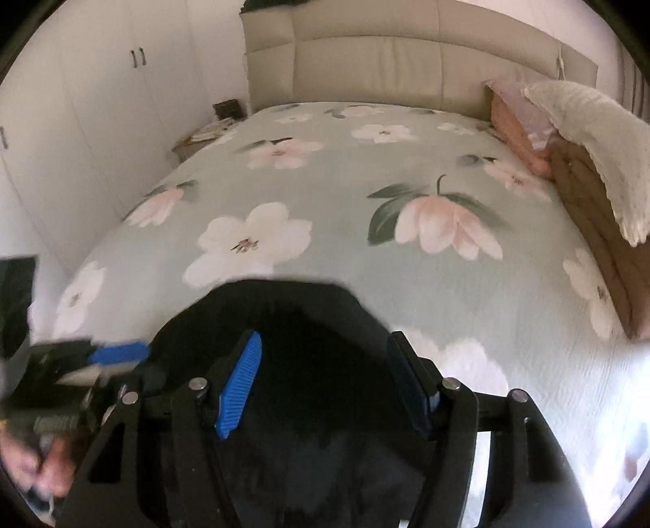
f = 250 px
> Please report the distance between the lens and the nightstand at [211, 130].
Depth: 115.8 cm.
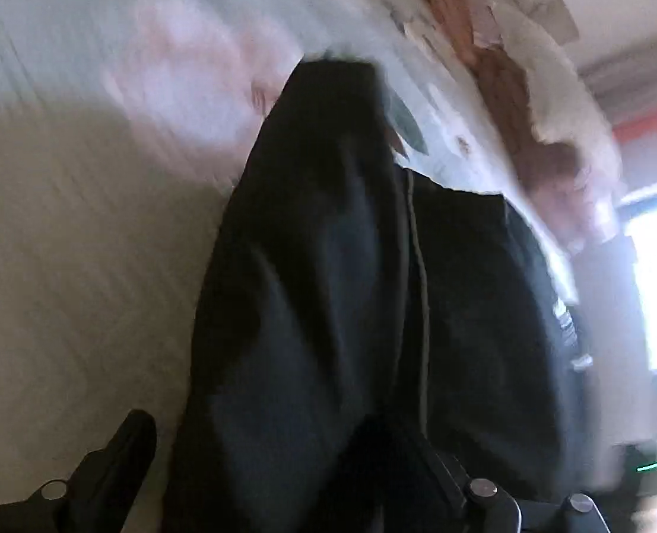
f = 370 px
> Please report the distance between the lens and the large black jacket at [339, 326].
Depth: 10.5 cm.
